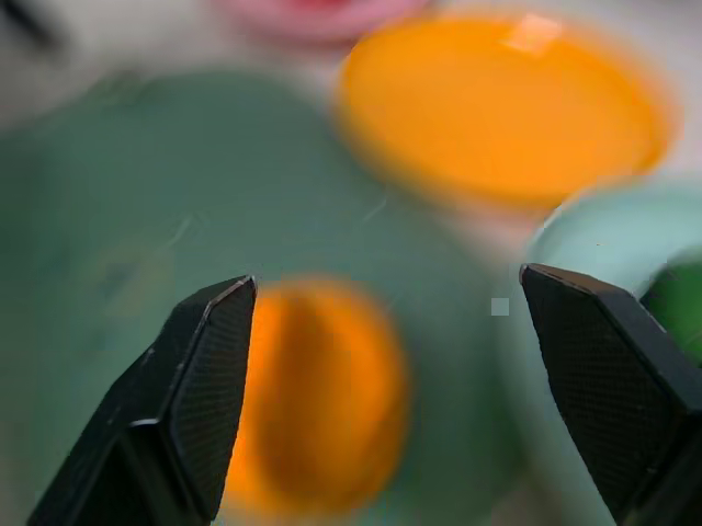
Operator: Which one is farther, camera-wise: the point at x=132, y=83 or the point at x=637, y=332?
Robot: The point at x=132, y=83
Operator: Which one is farther, camera-wise: the point at x=346, y=459 or the point at x=621, y=277?
Robot: The point at x=621, y=277
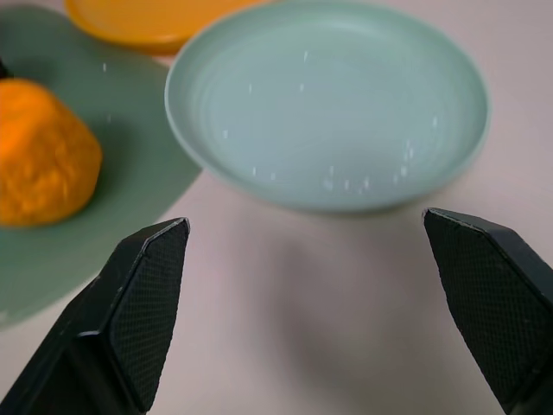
Operator: Which one is farther, camera-wise: the point at x=467, y=64 or the point at x=22, y=335?
Robot: The point at x=467, y=64
Operator: Which one is farther, camera-wise: the point at x=524, y=400 or the point at x=456, y=320?
Robot: The point at x=456, y=320
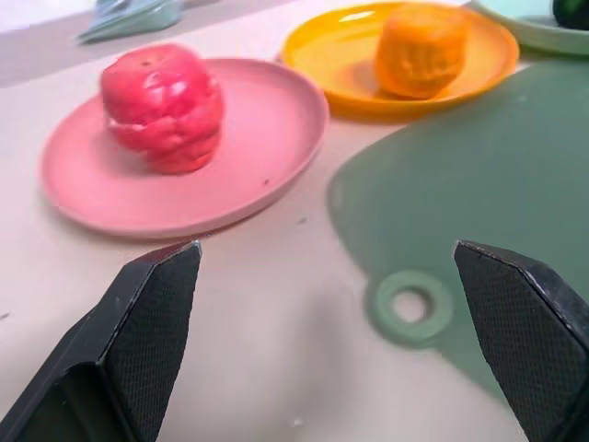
Operator: Which one is farther, camera-wise: the point at x=237, y=63 or the point at x=375, y=287?
Robot: The point at x=237, y=63
Operator: Which one is farther, camera-wise: the point at x=162, y=157 or the point at x=334, y=421?
Robot: The point at x=162, y=157
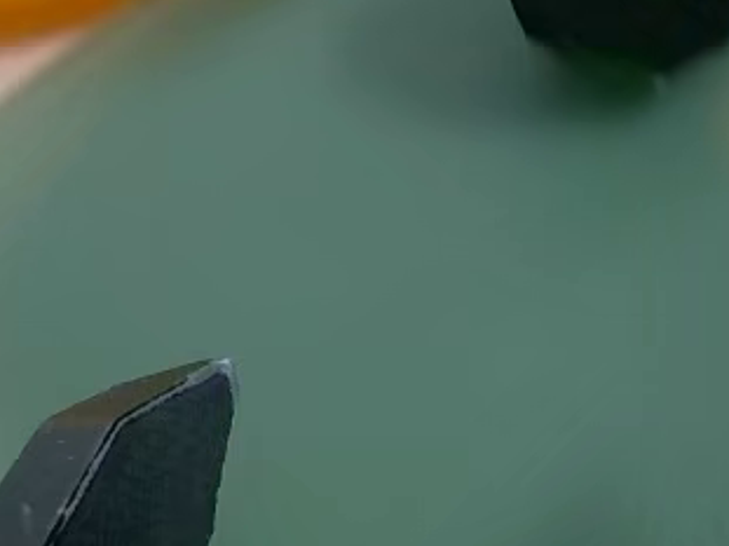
Operator: Which one is farther, camera-wise: the point at x=392, y=94 or the point at x=662, y=526?
Robot: The point at x=392, y=94
Operator: Which one is farther, camera-wise: the point at x=69, y=97 or the point at x=41, y=540?
Robot: The point at x=69, y=97
